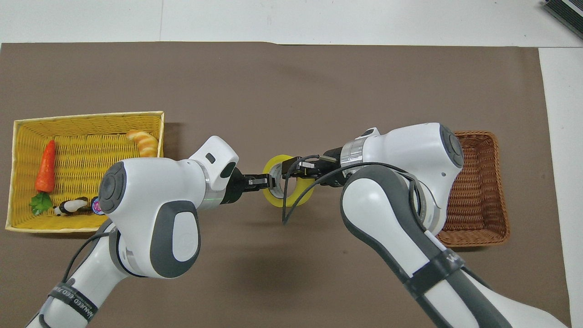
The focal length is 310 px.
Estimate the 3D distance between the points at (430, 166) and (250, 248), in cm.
55.6
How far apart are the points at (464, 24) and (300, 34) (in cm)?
50.4
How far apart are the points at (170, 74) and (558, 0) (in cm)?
116.0
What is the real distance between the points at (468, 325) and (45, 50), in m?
1.213
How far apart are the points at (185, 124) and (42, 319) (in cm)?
58.6
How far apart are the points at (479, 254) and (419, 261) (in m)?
0.634
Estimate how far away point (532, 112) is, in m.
0.903
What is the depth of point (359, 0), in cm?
96.6
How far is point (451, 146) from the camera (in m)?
0.445
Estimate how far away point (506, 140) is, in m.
0.893
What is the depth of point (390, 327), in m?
0.824
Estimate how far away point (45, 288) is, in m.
0.819
